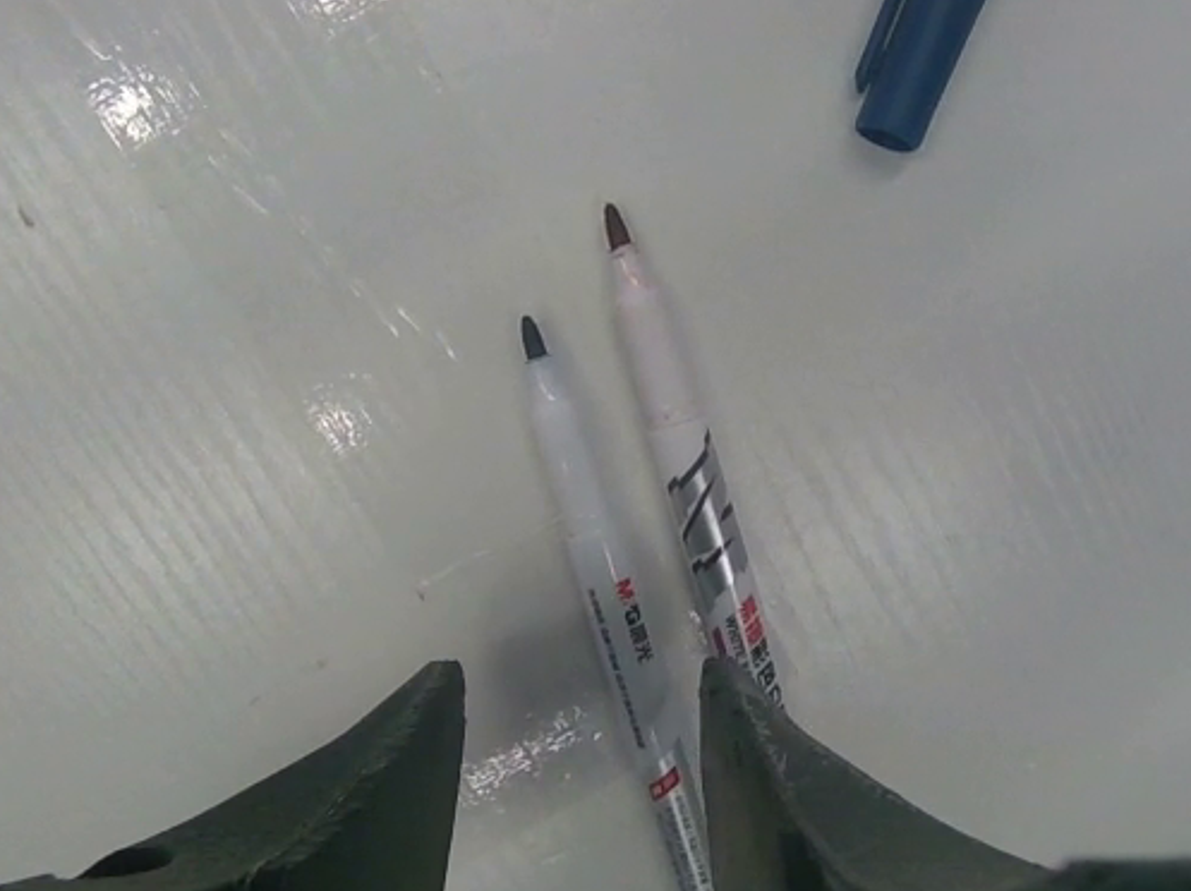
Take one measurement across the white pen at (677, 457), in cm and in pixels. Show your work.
Physical size ≈ 1.0 cm
Opposite edges: (654, 464), (712, 447)
Apparent size = √((712 − 654)² + (464 − 447)²) = 60 px
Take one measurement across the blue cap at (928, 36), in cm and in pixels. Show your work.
Physical size ≈ 1.4 cm
Opposite edges: (881, 14), (959, 50)
Apparent size = √((959 − 881)² + (50 − 14)²) = 86 px
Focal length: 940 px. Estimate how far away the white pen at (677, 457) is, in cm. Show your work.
Depth = focal length × physical size ÷ apparent size = 940 × 1.0 ÷ 60 = 15.7 cm
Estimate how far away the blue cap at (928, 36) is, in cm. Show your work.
Depth = focal length × physical size ÷ apparent size = 940 × 1.4 ÷ 86 = 15.3 cm
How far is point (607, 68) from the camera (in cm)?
14.4
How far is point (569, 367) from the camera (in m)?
0.15
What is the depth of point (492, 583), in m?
0.16
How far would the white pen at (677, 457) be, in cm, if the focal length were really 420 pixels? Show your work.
Depth = focal length × physical size ÷ apparent size = 420 × 1.0 ÷ 60 = 7.0 cm
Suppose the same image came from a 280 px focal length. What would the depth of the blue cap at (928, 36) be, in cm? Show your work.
Depth = focal length × physical size ÷ apparent size = 280 × 1.4 ÷ 86 = 4.6 cm
